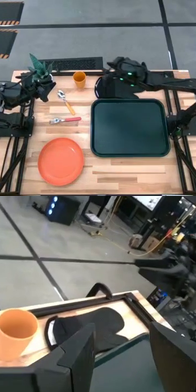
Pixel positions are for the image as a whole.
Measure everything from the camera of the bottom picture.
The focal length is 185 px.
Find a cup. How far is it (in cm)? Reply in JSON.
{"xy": [15, 332], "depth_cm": 41.2}
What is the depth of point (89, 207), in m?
5.082
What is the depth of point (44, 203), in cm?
337.6
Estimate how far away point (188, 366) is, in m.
0.065
